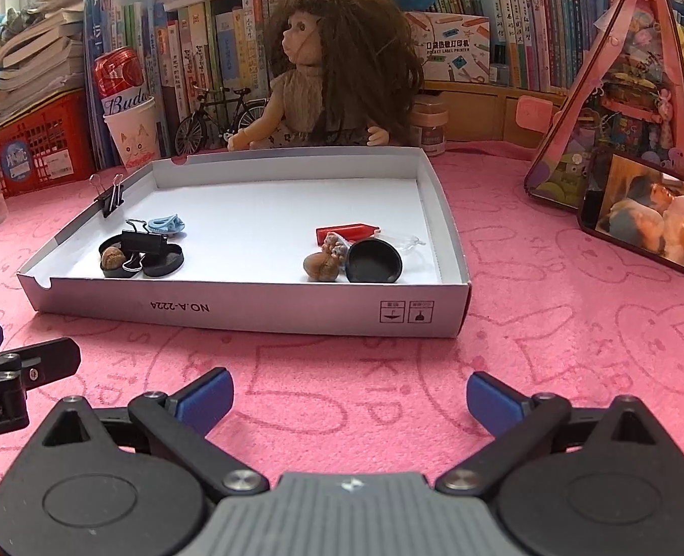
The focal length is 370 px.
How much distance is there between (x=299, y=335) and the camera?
0.201 m

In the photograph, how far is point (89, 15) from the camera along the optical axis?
36.6 cm

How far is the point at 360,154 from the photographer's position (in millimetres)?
364

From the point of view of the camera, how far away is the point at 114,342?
0.641ft

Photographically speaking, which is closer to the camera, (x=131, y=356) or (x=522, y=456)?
(x=522, y=456)

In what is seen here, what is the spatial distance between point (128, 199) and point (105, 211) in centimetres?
3.9

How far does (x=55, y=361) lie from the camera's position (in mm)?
136

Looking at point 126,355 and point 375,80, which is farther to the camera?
point 375,80

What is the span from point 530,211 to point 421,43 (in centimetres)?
27.2

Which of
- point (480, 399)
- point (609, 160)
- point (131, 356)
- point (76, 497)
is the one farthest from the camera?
point (609, 160)

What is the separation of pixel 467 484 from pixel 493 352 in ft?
0.469

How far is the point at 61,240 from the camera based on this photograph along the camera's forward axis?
0.817 feet

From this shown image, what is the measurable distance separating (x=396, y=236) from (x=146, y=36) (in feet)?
1.633

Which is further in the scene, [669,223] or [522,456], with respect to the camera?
[669,223]

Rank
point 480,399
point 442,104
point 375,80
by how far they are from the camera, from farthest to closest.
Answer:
point 442,104
point 375,80
point 480,399

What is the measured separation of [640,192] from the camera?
247mm

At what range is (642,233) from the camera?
0.252 meters

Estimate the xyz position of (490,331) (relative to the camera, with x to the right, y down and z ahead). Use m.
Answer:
(0.083, 0.030, 0.198)

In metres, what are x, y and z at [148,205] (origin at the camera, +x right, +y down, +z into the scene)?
(-0.204, -0.076, 0.355)

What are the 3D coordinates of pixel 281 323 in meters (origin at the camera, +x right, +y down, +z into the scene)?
(-0.032, 0.024, 0.195)

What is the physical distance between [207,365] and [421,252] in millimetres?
161

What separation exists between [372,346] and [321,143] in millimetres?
289

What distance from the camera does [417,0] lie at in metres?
0.392
